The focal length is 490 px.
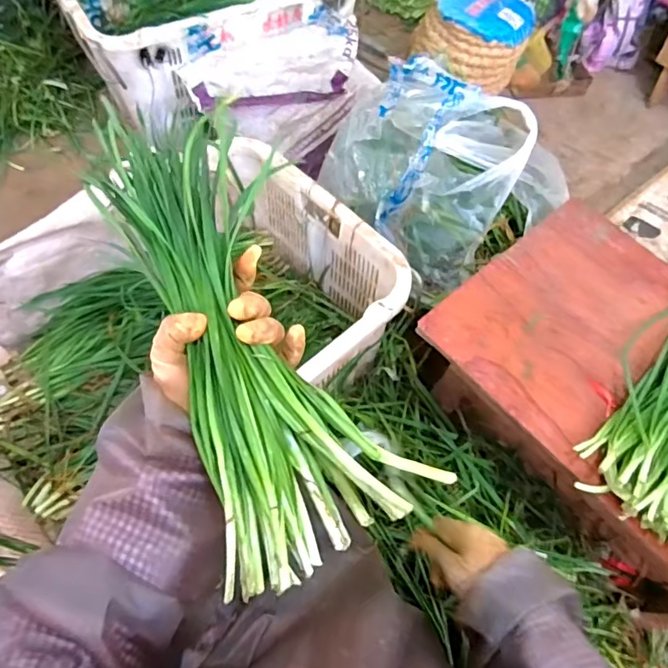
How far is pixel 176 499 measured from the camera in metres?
0.371

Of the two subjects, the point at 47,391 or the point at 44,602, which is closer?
the point at 44,602

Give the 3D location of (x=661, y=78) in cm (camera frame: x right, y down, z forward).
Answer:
(87.6, -68.2, 131.3)

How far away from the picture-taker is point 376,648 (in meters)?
0.389

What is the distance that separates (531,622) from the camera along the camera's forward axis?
1.277 feet

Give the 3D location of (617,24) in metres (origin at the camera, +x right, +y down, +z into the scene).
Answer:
(0.766, -0.837, 1.328)

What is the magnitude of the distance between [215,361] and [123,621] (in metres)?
0.183

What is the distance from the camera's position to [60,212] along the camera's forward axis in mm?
744

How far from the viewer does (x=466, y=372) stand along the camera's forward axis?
650mm

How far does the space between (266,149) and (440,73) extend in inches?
12.80

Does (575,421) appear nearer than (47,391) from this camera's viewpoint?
Yes

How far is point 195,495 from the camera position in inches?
15.02

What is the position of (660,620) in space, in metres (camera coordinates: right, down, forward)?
(0.458, 0.401, 0.687)

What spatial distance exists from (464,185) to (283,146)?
0.558 metres

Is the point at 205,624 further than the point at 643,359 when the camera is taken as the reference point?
No

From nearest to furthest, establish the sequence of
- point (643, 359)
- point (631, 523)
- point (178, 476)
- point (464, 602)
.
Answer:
point (178, 476), point (464, 602), point (631, 523), point (643, 359)

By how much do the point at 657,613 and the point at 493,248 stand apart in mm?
591

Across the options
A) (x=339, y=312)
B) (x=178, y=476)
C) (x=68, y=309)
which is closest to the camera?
(x=178, y=476)

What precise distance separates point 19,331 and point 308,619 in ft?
2.155

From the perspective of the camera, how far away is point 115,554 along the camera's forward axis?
0.350 m

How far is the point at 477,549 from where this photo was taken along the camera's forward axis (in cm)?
44.8

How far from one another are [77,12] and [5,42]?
0.414 m

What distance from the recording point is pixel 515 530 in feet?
2.173
